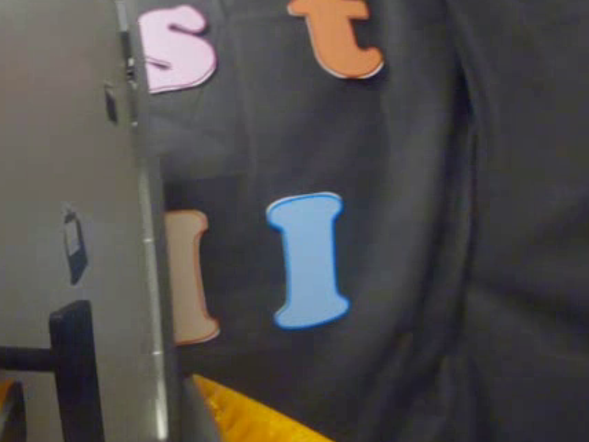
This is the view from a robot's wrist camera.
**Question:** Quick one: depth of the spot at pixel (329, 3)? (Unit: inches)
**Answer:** around 35.9 in

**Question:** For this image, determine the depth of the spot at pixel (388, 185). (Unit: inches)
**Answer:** around 36.6 in

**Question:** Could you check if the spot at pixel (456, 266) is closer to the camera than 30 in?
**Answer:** no

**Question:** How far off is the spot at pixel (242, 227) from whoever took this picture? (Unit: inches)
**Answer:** around 34.7 in

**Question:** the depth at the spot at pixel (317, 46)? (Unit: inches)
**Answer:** around 35.6 in

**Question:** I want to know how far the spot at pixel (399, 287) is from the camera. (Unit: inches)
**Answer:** around 36.9 in

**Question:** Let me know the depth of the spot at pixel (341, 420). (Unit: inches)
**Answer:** around 36.6 in

